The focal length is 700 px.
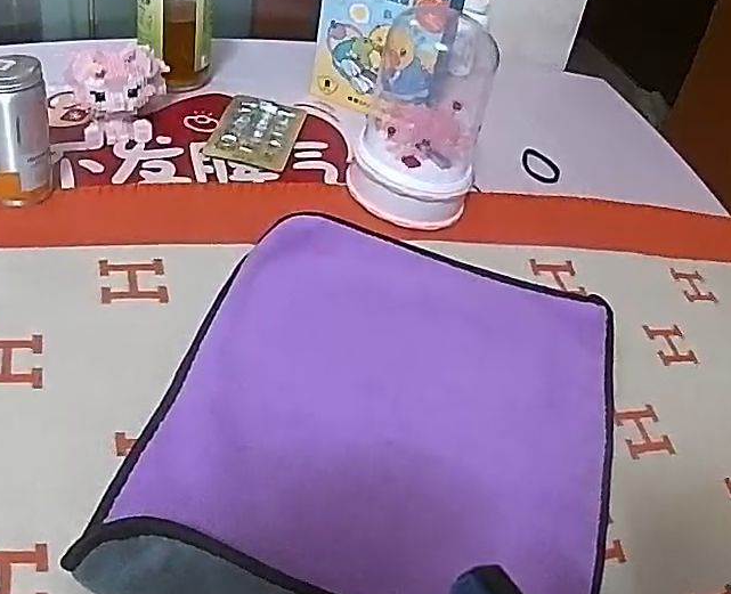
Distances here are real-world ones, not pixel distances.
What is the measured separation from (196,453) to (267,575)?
87mm

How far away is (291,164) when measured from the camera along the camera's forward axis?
60.4cm

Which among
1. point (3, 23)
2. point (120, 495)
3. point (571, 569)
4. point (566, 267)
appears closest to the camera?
point (120, 495)

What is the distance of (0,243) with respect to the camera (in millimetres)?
459

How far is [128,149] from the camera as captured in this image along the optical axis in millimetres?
573

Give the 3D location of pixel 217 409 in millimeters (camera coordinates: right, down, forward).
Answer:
(-86, 66, 399)

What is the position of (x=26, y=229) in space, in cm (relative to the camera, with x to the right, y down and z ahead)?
(-24.6, -5.4, 47.4)

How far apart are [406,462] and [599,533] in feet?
0.446

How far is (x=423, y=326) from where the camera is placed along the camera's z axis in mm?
490

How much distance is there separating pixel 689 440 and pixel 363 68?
441 mm

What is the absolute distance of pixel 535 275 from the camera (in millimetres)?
574

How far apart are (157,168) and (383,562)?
37.0cm

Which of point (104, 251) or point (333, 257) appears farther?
point (333, 257)

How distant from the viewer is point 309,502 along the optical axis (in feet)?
1.226

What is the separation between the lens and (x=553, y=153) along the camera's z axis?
2.425 feet

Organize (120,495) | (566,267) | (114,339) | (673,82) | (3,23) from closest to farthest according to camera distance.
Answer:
1. (120,495)
2. (114,339)
3. (566,267)
4. (3,23)
5. (673,82)

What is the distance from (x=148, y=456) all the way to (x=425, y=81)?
1.090 ft

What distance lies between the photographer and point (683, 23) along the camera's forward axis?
2.640 m

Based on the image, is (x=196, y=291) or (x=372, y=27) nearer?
(x=196, y=291)

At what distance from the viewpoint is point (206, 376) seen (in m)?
0.413

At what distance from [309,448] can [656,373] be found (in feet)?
1.004

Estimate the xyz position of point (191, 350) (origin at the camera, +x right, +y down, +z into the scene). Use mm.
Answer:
(-109, 33, 428)
